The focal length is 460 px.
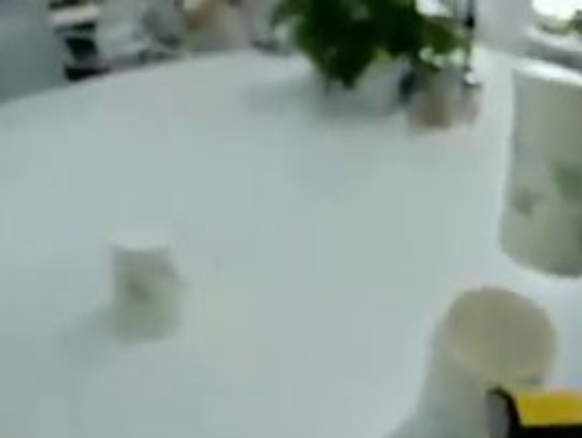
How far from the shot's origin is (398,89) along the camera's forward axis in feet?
2.90

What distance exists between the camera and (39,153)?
0.65 metres

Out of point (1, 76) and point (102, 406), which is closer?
point (102, 406)

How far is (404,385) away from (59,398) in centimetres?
25.9

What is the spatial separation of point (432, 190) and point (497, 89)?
74.9 centimetres

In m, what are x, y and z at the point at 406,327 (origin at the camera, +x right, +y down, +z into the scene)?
(0.102, 0.093, 0.382)

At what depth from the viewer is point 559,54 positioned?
2618mm

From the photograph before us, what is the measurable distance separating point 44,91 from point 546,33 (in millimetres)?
3627

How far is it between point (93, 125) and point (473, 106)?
735 mm

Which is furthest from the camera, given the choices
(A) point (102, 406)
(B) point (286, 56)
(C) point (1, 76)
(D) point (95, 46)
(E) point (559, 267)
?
(D) point (95, 46)

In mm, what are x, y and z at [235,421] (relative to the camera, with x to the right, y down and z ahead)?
(-34, 140, 292)

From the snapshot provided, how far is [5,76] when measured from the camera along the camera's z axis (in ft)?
3.02

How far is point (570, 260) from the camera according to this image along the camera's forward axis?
0.581 ft

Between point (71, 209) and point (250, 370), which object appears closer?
point (250, 370)

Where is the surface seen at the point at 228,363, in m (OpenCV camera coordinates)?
(-0.045, 0.112, 0.338)

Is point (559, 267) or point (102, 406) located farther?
point (102, 406)

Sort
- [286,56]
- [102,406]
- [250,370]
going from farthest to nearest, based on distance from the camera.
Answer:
[286,56] → [250,370] → [102,406]

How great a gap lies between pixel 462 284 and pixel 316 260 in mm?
152

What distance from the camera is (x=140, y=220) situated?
502 mm

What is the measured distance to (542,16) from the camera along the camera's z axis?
14.472 feet

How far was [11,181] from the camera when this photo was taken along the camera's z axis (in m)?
0.57

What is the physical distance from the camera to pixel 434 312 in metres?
0.40

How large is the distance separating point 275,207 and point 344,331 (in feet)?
0.69
